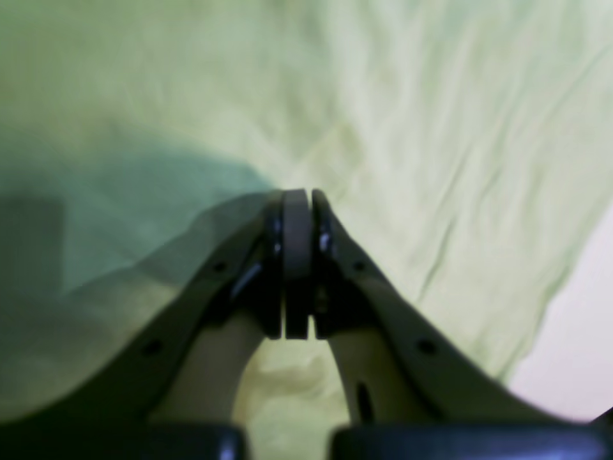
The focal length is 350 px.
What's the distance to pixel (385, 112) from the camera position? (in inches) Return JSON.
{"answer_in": 5.9}
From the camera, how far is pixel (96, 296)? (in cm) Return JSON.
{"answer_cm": 12.0}
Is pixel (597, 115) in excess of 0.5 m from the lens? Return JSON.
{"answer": false}
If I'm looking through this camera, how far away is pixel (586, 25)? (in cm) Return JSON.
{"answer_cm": 18.4}
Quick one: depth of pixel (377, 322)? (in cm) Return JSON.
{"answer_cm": 6.9}
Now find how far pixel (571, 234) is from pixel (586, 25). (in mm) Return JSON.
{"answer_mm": 116}
